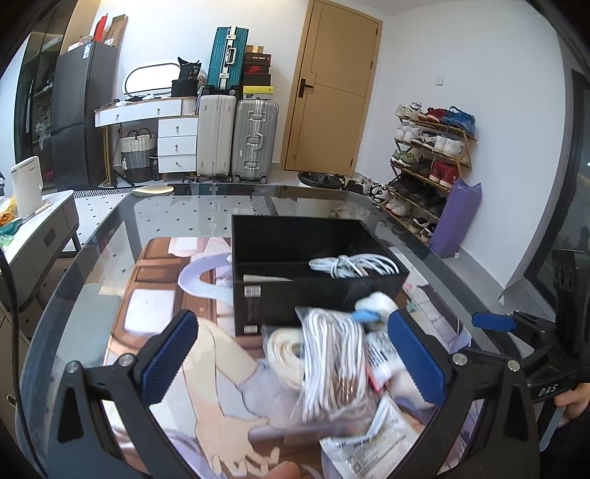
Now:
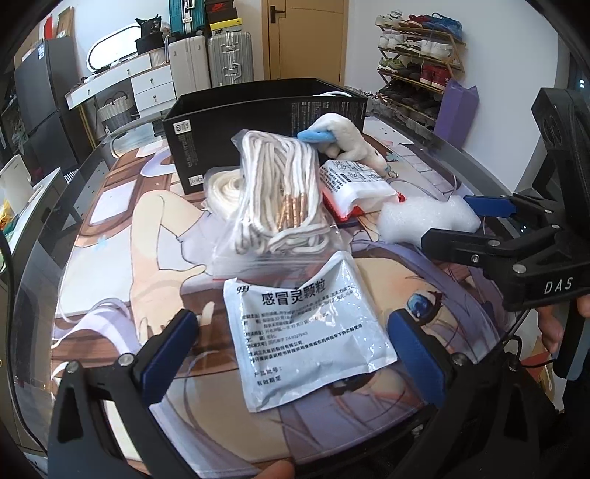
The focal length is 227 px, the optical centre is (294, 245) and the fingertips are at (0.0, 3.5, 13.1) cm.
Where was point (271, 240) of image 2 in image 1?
[332, 415]
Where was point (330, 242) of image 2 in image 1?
[367, 408]
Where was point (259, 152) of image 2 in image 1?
[326, 338]
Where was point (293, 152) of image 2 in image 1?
[348, 333]
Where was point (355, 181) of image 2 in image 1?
[390, 359]
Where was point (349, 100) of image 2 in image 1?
[392, 276]
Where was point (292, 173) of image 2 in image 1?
[347, 355]
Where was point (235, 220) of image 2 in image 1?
[306, 397]
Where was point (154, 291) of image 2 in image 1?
[221, 433]
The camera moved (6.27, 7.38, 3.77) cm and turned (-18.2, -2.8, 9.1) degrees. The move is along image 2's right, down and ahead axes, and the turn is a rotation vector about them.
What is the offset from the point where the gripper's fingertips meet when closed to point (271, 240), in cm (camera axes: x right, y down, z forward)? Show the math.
Match in image 1: (332, 415)
Lens distortion: too large to triangulate
Depth by eye ~ 12.0 cm
Right of the camera = (x - centre x) * depth / focal length = (271 - 294) * 12.0 / 227 = -1.2 cm
Down from the camera = (y - centre y) * depth / focal length = (240 - 245) * 12.0 / 227 = -0.3 cm
Offset = (right, down, depth) - fingertips = (-1.2, -0.3, 12.0) - (0.0, 3.5, 13.1) = (-1.2, -3.8, -1.1) cm
Would the fingertips close on that exact spot? no
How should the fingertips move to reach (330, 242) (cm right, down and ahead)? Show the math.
Match in image 1: (367, 408)
Lens distortion: too large to triangulate
Depth by eye ~ 13.4 cm
Right of the camera = (x - centre x) * depth / focal length = (330 - 294) * 13.4 / 227 = 2.1 cm
Down from the camera = (y - centre y) * depth / focal length = (242 - 245) * 13.4 / 227 = -0.2 cm
Offset = (right, down, depth) - fingertips = (2.1, -0.2, 13.4) - (0.0, 3.5, 13.1) = (2.1, -3.7, 0.3) cm
Would the fingertips close on that exact spot? no
